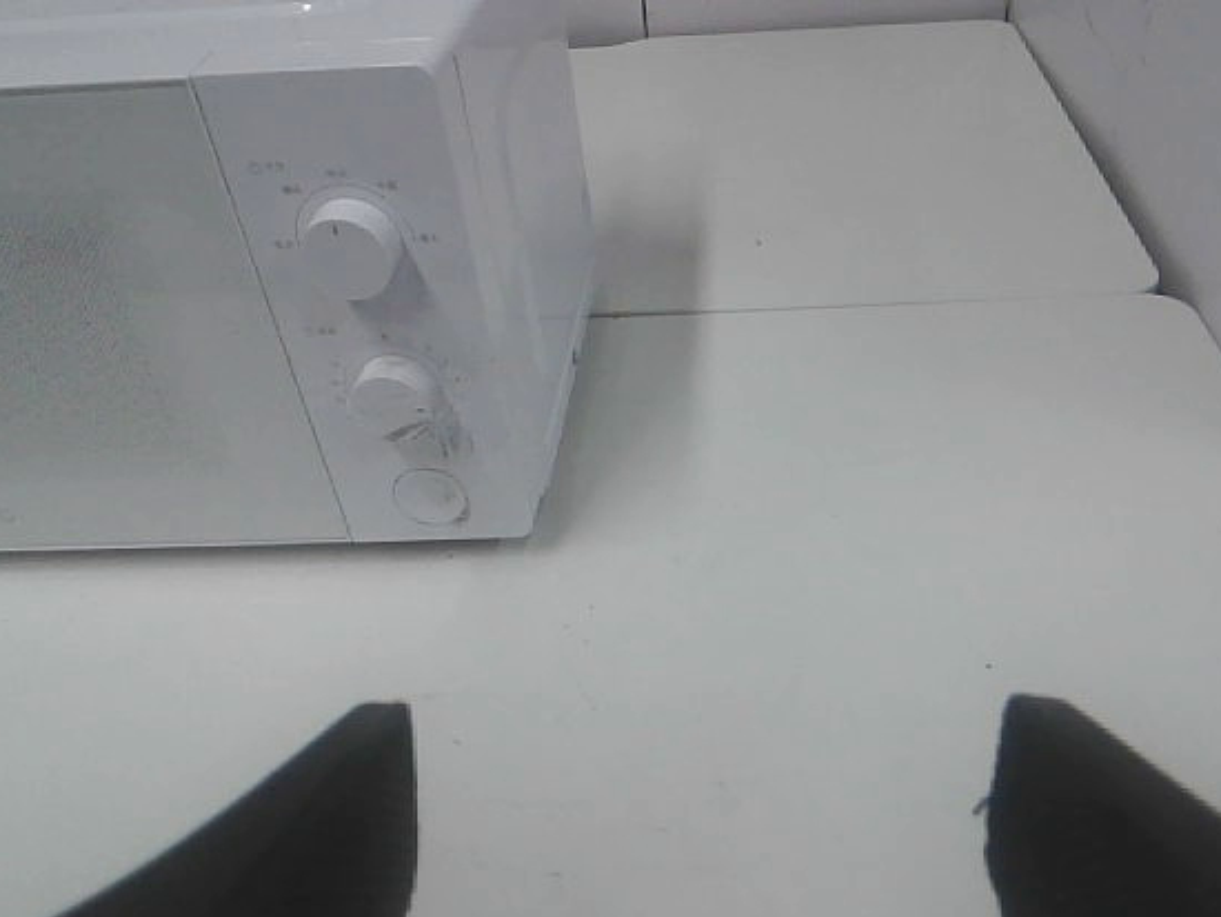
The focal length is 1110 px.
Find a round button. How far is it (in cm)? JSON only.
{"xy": [429, 496], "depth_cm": 54.2}
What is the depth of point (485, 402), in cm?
50.4
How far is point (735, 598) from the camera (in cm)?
53.8
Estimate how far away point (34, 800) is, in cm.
47.3
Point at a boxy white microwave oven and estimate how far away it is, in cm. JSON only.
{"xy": [283, 291], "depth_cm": 47.1}
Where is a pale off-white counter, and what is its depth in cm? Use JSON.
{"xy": [880, 558], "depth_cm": 55.3}
